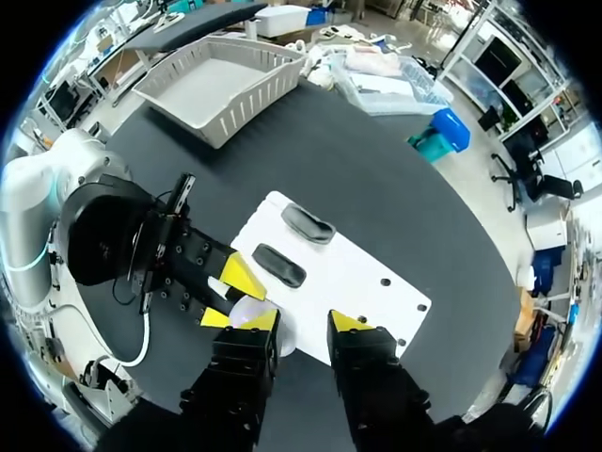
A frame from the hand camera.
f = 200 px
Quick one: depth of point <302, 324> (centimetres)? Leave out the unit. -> 24.0
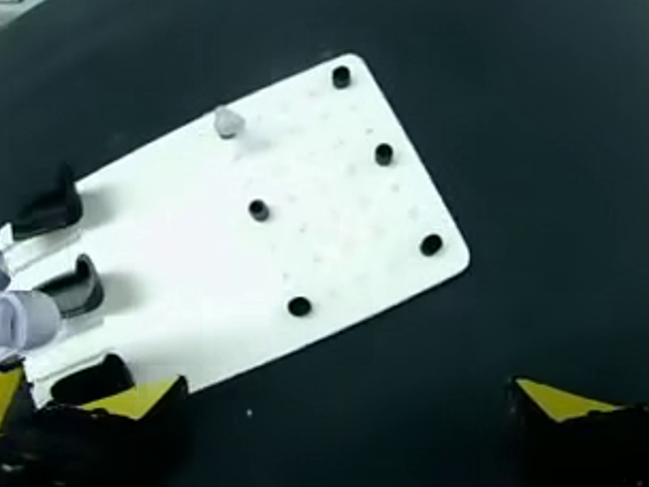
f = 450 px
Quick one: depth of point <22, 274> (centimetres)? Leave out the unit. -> 27.0
